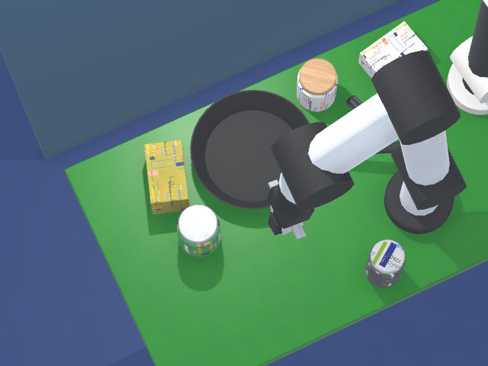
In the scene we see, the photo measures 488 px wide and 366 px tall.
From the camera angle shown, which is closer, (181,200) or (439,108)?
(439,108)

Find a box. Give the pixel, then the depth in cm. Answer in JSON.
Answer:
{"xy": [390, 48], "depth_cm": 304.4}

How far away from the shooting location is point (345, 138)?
95.55 inches

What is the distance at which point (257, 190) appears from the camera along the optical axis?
118.56 inches

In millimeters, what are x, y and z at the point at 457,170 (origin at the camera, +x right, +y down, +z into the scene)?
(378, -22, 2790)

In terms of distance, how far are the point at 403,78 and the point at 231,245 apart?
0.750m

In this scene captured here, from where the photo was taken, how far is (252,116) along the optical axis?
10.026 ft

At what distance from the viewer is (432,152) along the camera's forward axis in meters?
2.558

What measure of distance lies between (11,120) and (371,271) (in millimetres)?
1434

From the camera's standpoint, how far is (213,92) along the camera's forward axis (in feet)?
13.232

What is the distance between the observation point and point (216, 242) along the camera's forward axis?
9.663 feet

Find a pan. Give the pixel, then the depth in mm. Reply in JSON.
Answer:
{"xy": [244, 146], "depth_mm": 3038}

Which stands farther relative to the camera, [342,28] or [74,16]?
[342,28]

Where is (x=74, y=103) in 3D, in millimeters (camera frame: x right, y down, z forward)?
(-402, -189, 3727)

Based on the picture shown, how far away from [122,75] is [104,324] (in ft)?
2.040

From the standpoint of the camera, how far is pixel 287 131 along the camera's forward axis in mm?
3046

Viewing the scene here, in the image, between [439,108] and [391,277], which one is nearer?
[439,108]

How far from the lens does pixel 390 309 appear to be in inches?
152.06

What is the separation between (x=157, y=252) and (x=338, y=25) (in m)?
1.274
